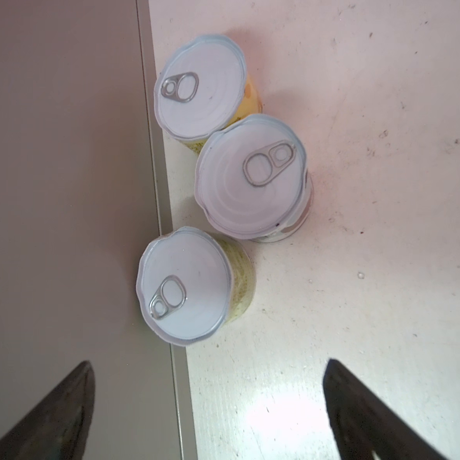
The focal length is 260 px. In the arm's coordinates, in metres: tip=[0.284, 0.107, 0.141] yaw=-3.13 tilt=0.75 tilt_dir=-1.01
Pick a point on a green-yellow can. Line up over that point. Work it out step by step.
Green-yellow can: at (184, 284)
Spot straight below the gripper: (272, 316)
Offset right in the picture ≈ -0.047 m
Offset up in the picture ≈ 0.026 m
Picture right, in the arm's axes = (cos(yaw), sin(yaw)) = (cos(-3.13), sin(-3.13)) = (-1.000, -0.012)
Picture up, in the arm's axes = (-sin(yaw), cos(yaw)) = (0.012, -1.000)
Move = offset right × picture right + offset up × picture up = -0.047 × (-1.000, -0.012) + 0.026 × (0.012, -1.000) = (0.047, -0.025) m
Target = tip + move = (0.284, 0.107) + (0.047, -0.025) = (0.331, 0.082) m
Distance to move = √(0.047² + (-0.025)²) = 0.053 m
Lined up to begin with (within 0.02 m)? 0.053 ≥ 0.02, so no
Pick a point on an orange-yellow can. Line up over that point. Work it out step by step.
Orange-yellow can: at (199, 86)
Spot straight below the gripper: (272, 316)
Offset right in the picture ≈ -0.033 m
Offset up in the picture ≈ 0.158 m
Picture right, in the arm's axes = (cos(yaw), sin(yaw)) = (cos(-3.13), sin(-3.13)) = (-1.000, -0.012)
Picture up, in the arm's axes = (-sin(yaw), cos(yaw)) = (0.012, -1.000)
Move = offset right × picture right + offset up × picture up = -0.033 × (-1.000, -0.012) + 0.158 × (0.012, -1.000) = (0.035, -0.158) m
Target = tip + move = (0.284, 0.107) + (0.035, -0.158) = (0.319, -0.051) m
Distance to move = √(0.035² + (-0.158)²) = 0.162 m
Lined up to begin with (within 0.02 m)? 0.162 ≥ 0.02, so no
